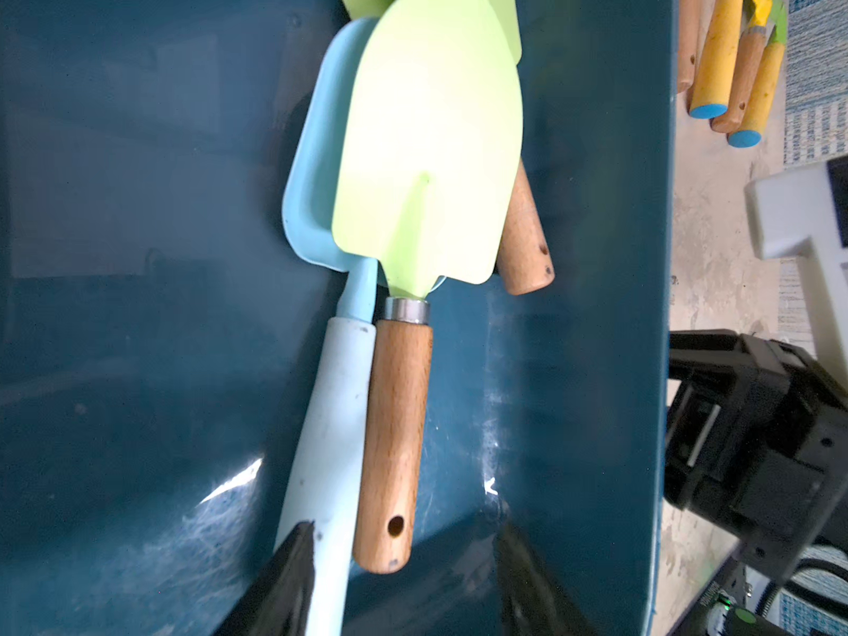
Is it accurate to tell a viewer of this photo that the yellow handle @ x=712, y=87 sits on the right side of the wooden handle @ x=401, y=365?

yes

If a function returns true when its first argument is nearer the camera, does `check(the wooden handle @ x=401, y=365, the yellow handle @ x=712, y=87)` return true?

yes

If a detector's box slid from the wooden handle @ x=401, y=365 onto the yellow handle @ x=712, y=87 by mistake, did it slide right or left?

right

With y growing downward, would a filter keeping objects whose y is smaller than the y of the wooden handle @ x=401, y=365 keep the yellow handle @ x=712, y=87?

yes

